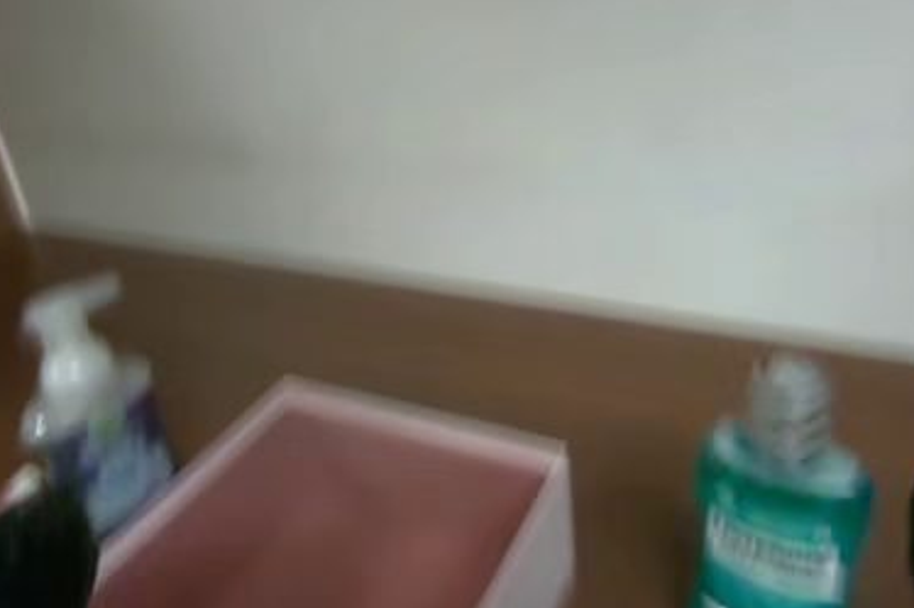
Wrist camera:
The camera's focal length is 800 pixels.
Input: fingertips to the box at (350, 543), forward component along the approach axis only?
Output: 298 millimetres
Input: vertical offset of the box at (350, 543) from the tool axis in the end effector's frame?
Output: Down by 313 millimetres
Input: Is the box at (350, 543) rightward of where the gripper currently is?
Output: No
